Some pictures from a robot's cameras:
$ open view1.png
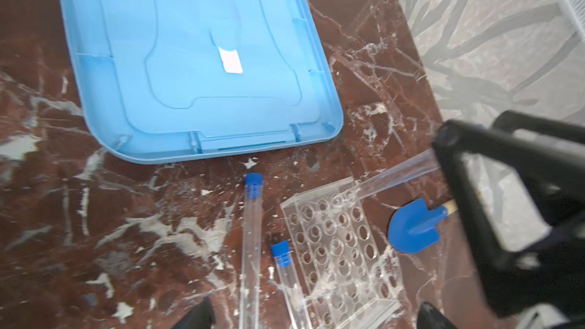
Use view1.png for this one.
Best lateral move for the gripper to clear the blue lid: right.
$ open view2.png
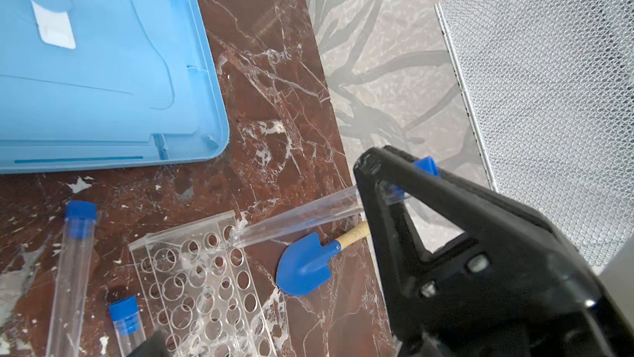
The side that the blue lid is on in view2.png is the left.
